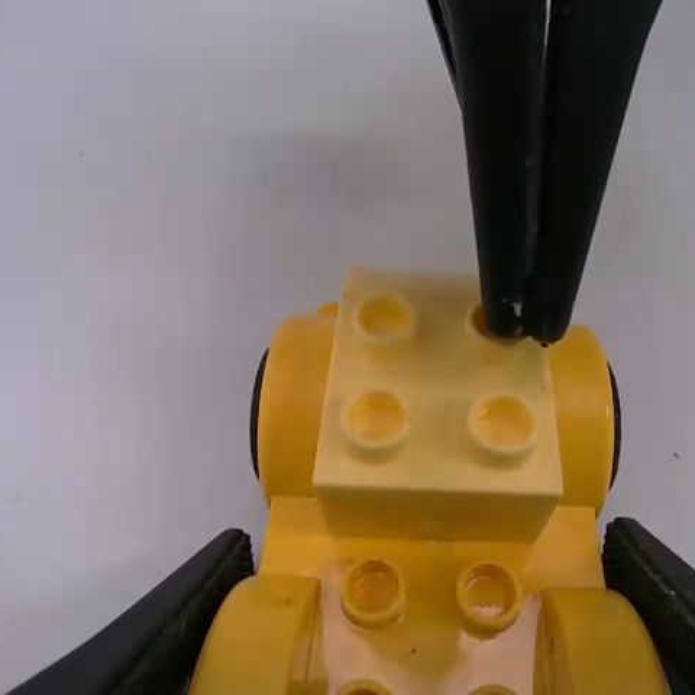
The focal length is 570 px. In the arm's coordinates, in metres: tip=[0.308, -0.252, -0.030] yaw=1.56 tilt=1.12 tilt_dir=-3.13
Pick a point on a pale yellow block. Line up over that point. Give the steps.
Pale yellow block: pixel (439, 485)
Where the gripper would land: (425, 558)
Offset right in the picture ≈ 0.003 m
Offset up in the picture ≈ -0.001 m
Picture right, in the arm's axes = (cos(yaw), sin(yaw)) = (cos(1.56), sin(1.56)) = (0.011, 1.000)
Picture up, in the arm's axes = (-sin(yaw), cos(yaw)) = (-1.000, 0.011)
Move = offset right · picture right + offset up · picture up = 0.003 · (0.011, 1.000) + (-0.001) · (-1.000, 0.011) = (0.001, 0.003) m
New position = tip + move = (0.308, -0.252) + (0.001, 0.003) = (0.309, -0.249) m
Length of the move = √(0.001² + 0.003²) = 0.003 m
Lined up already (within 0.02 m)? 0.003 < 0.02, so yes
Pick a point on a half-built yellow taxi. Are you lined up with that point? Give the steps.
Half-built yellow taxi: pixel (294, 422)
Where the gripper would land: (425, 558)
Offset right in the picture ≈ -0.018 m
Offset up in the picture ≈ 0.013 m
Picture right, in the arm's axes = (cos(yaw), sin(yaw)) = (cos(1.56), sin(1.56)) = (0.011, 1.000)
Picture up, in the arm's axes = (-sin(yaw), cos(yaw)) = (-1.000, 0.011)
Move = offset right · picture right + offset up · picture up = -0.018 · (0.011, 1.000) + 0.013 · (-1.000, 0.011) = (-0.013, -0.018) m
New position = tip + move = (0.308, -0.252) + (-0.013, -0.018) = (0.295, -0.270) m
Length of the move = √((-0.013)² + (-0.018)²) = 0.022 m
Lined up (within 0.02 m)? 0.022 ≥ 0.02, so no
